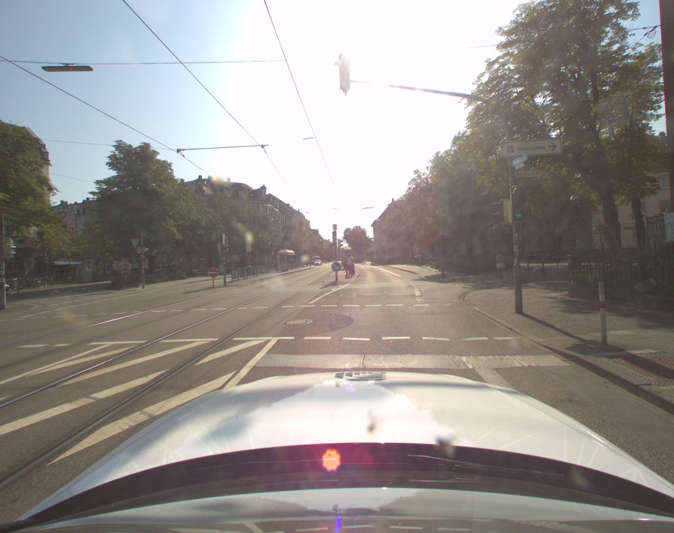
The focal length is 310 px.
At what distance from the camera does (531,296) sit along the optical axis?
9481 millimetres

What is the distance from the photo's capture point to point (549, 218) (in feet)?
126

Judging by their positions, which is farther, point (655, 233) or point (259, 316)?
point (655, 233)

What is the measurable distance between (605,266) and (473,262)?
19.8 m

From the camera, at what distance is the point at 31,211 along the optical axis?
27.2 meters

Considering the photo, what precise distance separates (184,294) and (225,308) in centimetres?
789

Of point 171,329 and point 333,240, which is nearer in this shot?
point 171,329

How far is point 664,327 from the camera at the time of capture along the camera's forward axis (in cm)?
510

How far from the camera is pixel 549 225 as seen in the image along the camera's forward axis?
40.3 m

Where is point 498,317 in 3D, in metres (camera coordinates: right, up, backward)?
(3.85, -1.20, -7.25)

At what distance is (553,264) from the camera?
29192 mm

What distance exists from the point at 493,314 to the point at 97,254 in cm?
5605

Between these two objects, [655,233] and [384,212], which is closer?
[655,233]

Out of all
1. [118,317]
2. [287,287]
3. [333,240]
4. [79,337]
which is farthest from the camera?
[333,240]

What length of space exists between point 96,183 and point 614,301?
37.2m

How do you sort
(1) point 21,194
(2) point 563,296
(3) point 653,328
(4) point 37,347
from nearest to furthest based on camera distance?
(3) point 653,328, (4) point 37,347, (2) point 563,296, (1) point 21,194

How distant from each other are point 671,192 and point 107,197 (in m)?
36.7

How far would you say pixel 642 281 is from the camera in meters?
7.98

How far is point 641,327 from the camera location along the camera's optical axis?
5.31m

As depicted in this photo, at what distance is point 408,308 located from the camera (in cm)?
902

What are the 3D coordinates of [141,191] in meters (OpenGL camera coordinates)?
(-18.68, 7.19, -31.08)

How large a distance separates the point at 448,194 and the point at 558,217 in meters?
19.4

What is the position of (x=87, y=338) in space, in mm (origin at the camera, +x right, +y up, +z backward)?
(-5320, -1518, -7148)
